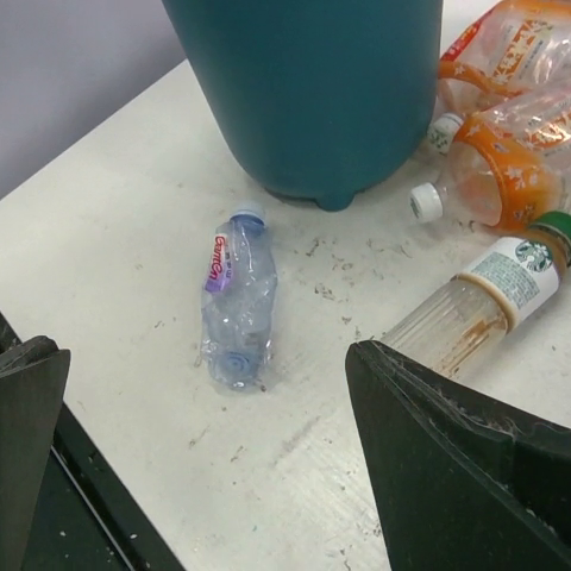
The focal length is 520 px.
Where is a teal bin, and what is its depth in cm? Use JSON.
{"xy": [314, 68], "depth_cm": 37.2}
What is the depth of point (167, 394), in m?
0.431
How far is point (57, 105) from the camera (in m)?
0.738
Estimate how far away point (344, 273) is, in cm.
45.0
